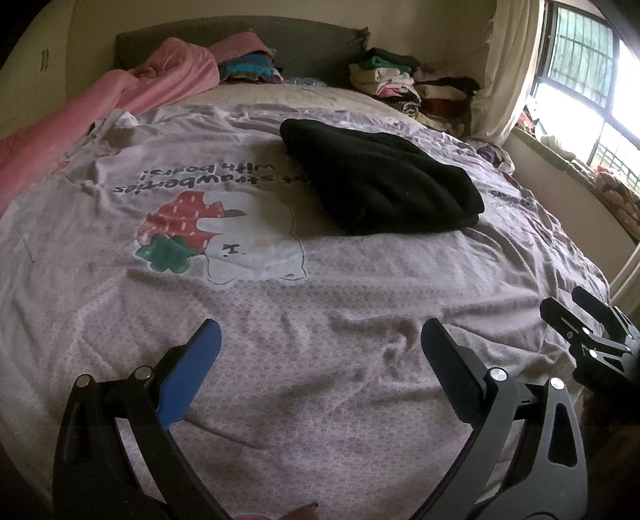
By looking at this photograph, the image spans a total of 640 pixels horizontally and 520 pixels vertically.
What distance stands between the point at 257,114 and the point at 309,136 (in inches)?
14.71

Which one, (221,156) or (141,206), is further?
(221,156)

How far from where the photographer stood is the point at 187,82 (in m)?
0.795

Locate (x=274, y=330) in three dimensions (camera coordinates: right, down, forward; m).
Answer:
(-0.026, 0.044, 0.137)

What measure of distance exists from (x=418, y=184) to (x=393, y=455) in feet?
0.726

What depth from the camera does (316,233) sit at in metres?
0.216

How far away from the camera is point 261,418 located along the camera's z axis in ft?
0.330

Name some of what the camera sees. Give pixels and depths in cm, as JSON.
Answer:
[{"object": "bed", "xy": [279, 400], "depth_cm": 10.9}, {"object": "black garment", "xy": [380, 180], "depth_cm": 20.6}]

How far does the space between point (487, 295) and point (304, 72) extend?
204.1cm

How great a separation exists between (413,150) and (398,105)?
144.1 cm

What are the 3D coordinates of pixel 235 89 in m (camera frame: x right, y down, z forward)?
(-0.449, -0.887, 1.045)

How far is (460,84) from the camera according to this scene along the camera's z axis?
142.4 cm

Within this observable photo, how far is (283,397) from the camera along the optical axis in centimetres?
11.1

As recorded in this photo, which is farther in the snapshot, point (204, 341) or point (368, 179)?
point (368, 179)

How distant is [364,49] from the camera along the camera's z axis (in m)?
1.527

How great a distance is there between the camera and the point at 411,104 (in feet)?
4.596

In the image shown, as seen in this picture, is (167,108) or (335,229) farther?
(167,108)

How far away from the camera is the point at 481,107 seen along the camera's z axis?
4.428 feet
